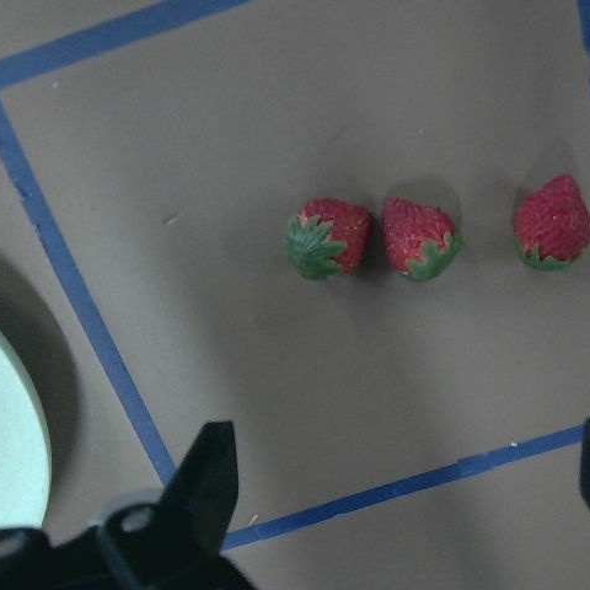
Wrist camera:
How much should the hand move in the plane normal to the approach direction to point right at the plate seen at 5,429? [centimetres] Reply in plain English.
It's 17.0 cm left and 3.9 cm down.

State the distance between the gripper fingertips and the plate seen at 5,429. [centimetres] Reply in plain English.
Approximately 19.2 cm.

